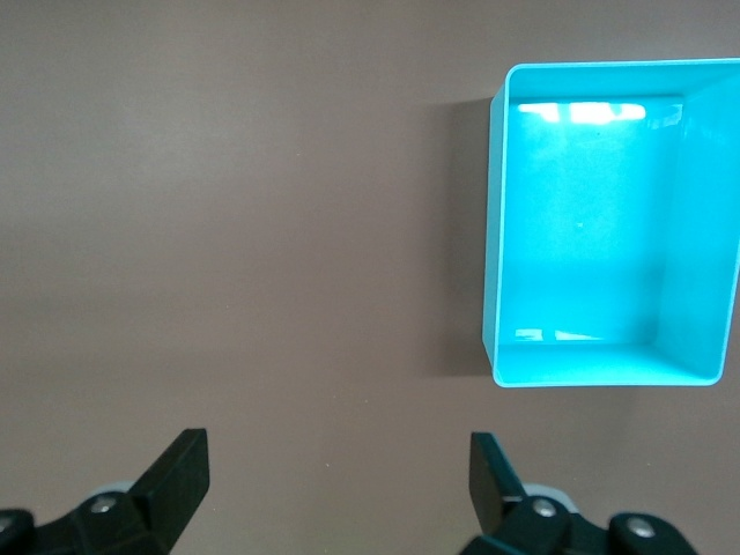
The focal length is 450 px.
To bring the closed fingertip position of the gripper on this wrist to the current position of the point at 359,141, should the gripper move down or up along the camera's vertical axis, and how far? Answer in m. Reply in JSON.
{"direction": "up", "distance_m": 0.220}

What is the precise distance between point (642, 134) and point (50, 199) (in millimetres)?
710

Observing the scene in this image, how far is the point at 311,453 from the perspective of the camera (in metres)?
0.609

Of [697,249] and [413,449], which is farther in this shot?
[413,449]

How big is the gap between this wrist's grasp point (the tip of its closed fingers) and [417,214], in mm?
403

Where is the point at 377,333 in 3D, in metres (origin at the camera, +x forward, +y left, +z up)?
(0.570, -0.006, -0.069)

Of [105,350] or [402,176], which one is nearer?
[402,176]

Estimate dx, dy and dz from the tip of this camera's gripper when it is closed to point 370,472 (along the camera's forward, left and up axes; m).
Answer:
(0.449, -0.008, -0.206)

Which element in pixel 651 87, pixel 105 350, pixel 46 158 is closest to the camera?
pixel 651 87

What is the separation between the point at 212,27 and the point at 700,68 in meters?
0.501

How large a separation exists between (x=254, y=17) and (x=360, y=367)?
0.430 m

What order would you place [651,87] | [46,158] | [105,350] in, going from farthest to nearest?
[105,350], [46,158], [651,87]

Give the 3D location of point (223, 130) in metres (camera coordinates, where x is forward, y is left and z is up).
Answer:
(0.522, 0.175, 0.175)

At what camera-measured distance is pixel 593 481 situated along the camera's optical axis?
608 millimetres

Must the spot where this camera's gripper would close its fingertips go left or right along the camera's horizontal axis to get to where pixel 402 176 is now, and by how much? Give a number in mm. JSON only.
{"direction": "right", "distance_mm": 46}

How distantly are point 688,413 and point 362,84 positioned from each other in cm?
58.9

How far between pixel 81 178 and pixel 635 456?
79.6cm

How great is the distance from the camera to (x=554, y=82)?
45.3cm

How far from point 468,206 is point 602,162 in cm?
16.3

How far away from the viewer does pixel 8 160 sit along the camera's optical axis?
535 mm

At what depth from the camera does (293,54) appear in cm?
50.3

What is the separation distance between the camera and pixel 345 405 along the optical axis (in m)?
0.592

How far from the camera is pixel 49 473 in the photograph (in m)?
0.625

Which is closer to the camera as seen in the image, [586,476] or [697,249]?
[697,249]

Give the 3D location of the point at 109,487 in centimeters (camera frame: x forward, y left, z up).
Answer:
(62.7, 37.3, -29.5)

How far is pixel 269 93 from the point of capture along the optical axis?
1.680 ft

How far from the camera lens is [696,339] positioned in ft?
1.590
